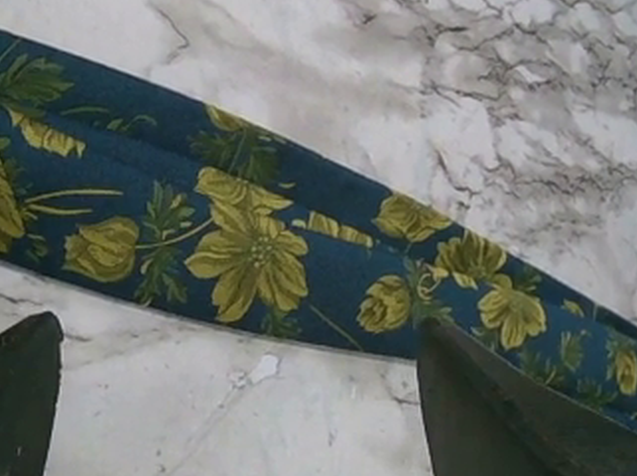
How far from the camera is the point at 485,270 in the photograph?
0.32 m

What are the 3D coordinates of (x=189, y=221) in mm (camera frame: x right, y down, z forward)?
(-37, -5, 222)

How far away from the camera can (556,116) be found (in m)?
0.37

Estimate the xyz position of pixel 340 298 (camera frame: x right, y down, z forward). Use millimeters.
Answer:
(7, 20, 256)

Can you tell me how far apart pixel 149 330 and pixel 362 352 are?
0.09 metres

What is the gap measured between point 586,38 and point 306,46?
188mm

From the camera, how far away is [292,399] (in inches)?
10.14

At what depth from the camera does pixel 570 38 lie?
0.39 metres

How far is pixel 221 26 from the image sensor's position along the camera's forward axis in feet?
0.82

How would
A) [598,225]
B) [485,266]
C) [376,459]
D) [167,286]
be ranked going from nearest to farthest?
[167,286]
[376,459]
[485,266]
[598,225]

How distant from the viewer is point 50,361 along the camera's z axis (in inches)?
5.55

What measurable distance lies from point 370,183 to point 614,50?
208 mm

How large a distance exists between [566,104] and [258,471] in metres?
0.24

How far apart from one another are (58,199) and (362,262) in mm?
106

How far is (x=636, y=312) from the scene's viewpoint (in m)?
0.41

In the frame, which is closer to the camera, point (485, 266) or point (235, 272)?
point (235, 272)

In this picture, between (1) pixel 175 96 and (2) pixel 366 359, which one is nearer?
(1) pixel 175 96

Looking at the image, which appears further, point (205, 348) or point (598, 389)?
point (598, 389)

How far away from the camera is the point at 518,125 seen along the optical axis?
0.35 metres

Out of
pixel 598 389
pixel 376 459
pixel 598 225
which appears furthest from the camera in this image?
pixel 598 225

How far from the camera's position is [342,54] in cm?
28.5

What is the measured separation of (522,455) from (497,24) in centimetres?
29.1

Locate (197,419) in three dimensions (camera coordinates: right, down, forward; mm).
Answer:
(-37, 55, 233)
